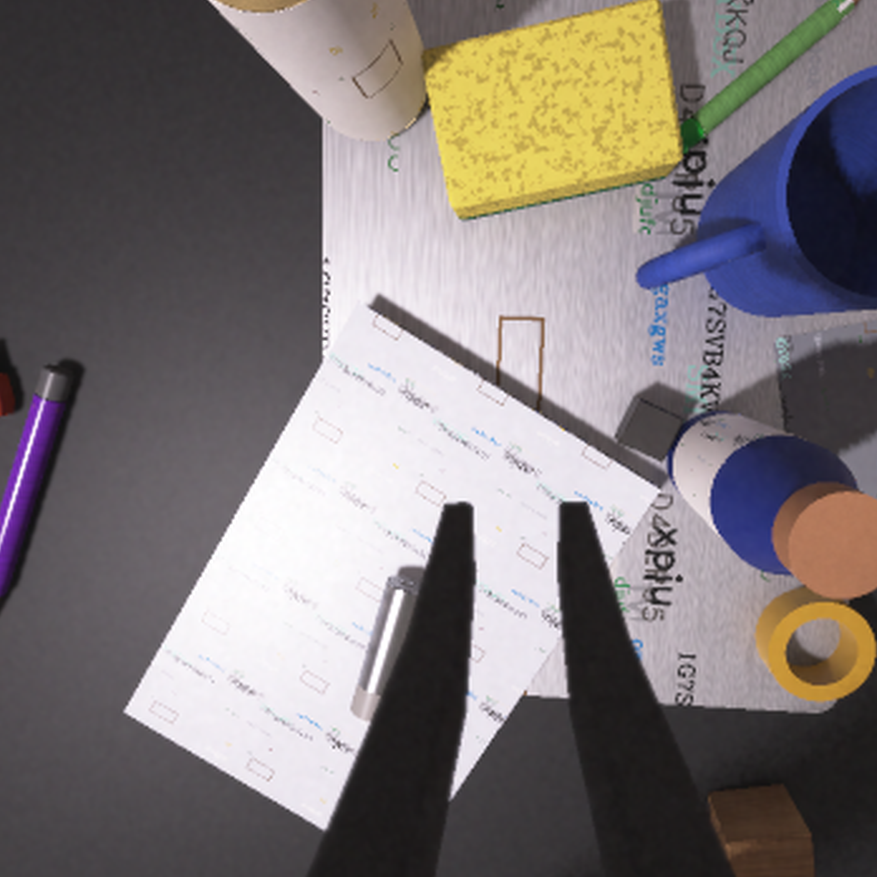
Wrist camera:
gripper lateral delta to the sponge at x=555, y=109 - 0.016 meters right
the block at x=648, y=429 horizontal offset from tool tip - 0.059 meters right
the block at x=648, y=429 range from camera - 0.307 meters
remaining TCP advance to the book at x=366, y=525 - 0.188 meters
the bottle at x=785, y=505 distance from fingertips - 0.132 meters
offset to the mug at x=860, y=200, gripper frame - 0.145 meters right, then 0.007 meters up, then 0.231 meters forward
